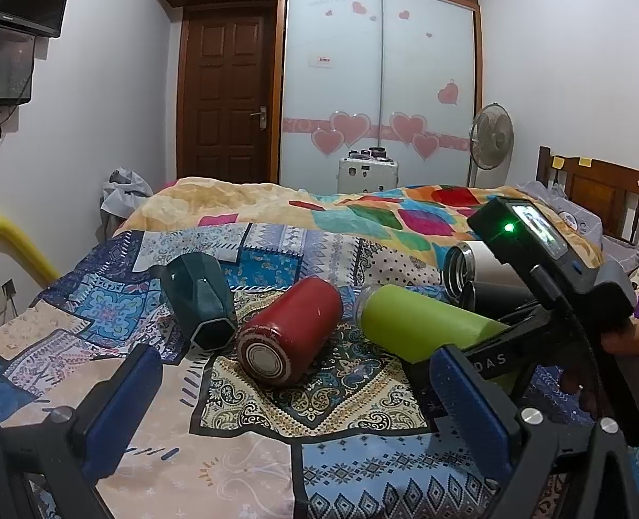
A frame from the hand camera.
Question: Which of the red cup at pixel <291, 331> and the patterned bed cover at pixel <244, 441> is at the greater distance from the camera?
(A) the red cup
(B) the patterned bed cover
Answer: (A) the red cup

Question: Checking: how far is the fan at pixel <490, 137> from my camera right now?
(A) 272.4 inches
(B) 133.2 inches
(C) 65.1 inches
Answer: (C) 65.1 inches

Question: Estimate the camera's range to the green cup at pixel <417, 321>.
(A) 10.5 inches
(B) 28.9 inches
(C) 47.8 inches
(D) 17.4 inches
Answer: (A) 10.5 inches

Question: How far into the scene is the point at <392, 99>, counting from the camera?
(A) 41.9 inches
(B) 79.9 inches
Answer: (B) 79.9 inches

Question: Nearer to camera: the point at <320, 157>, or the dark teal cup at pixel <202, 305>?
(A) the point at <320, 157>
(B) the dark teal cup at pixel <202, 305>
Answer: (B) the dark teal cup at pixel <202, 305>

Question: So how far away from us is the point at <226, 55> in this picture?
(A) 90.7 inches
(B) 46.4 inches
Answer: (A) 90.7 inches

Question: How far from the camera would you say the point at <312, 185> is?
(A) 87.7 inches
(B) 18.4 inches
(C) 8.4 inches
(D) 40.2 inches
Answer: (A) 87.7 inches

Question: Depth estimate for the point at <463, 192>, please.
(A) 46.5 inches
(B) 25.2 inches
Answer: (A) 46.5 inches

